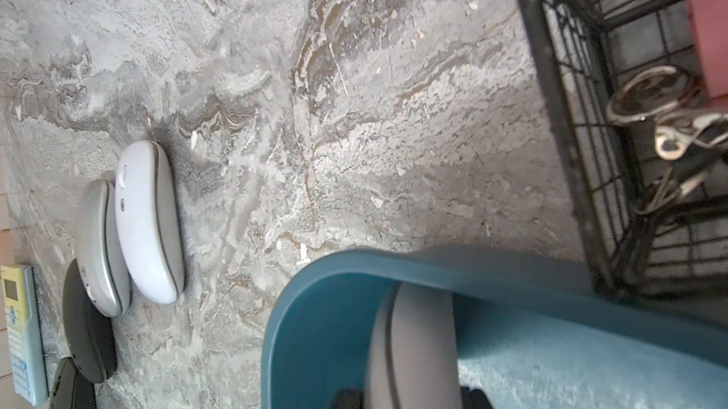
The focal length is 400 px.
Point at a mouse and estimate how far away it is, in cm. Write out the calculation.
Position in the image: (146, 195)
Edge pixels: (117, 227), (178, 218)
Size in pixels = sqrt((178 - 117)^2 + (227 - 218)^2) = 62 px
True size: about 4.2 cm
Depth = focal length * true size / size in pixels = 400 * 4.2 / 62 = 27.1 cm
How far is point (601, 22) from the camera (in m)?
0.122
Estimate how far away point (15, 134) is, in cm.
48.1
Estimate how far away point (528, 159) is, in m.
0.146
